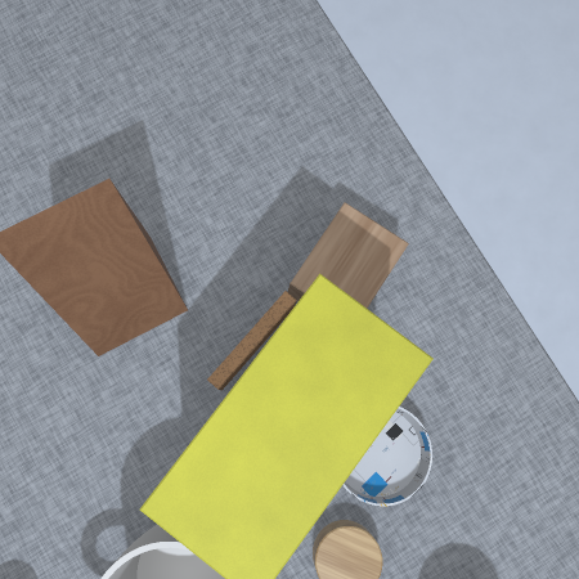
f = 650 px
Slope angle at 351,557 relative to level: 0 deg
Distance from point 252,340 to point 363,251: 3.7 in
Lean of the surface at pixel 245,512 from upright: 90 deg
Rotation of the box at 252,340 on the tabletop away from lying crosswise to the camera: 49 deg
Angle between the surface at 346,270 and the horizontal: 0 deg
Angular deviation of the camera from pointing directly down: 9 deg
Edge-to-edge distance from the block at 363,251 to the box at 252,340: 0.2 in
